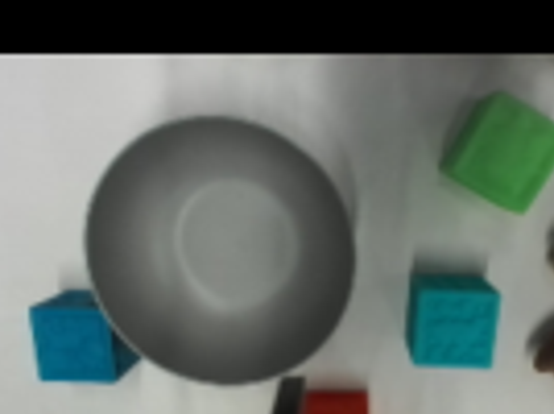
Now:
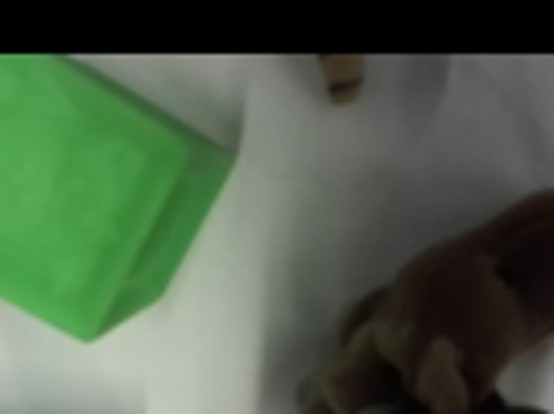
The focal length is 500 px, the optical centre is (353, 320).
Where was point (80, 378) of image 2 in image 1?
[459, 247]
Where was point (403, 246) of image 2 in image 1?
out of view
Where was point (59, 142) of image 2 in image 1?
[523, 139]
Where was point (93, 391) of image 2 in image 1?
[464, 252]
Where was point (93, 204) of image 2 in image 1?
[532, 161]
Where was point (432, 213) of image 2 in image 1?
out of view
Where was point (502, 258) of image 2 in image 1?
out of view
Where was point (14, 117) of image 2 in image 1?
[509, 131]
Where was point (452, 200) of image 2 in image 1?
out of view
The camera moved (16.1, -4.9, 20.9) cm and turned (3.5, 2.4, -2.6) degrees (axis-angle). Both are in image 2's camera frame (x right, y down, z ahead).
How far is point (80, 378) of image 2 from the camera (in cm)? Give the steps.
Match in image 1: (459, 247)
Lens distortion: small
Corrected for the turn = (459, 247) rotated by (-3.5, -2.4, 2.6) degrees = (439, 283)
Disparity in x = 439 − 80 = 359 px
Pixels from centre = 439 − 353 = 86 px
Depth = (focal length × move right − pixels from centre × move ahead) / disparity = (500 × 16.1 − 86 × 20.9) / 359 = (8050 − 1797.4) / 359 = 6252.6 / 359 = 17.4 cm
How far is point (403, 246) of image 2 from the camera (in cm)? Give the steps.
Match in image 1: out of view, so can't triangulate
Depth by eye ≈ 16.4 cm
